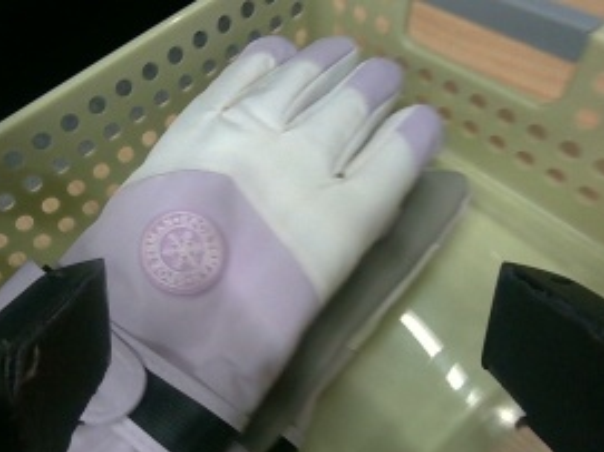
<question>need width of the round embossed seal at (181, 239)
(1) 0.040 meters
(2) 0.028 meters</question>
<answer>2</answer>
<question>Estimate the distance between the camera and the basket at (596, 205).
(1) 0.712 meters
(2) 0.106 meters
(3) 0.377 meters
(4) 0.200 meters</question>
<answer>4</answer>
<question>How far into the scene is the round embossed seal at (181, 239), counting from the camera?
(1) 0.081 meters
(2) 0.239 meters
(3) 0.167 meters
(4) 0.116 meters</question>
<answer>3</answer>
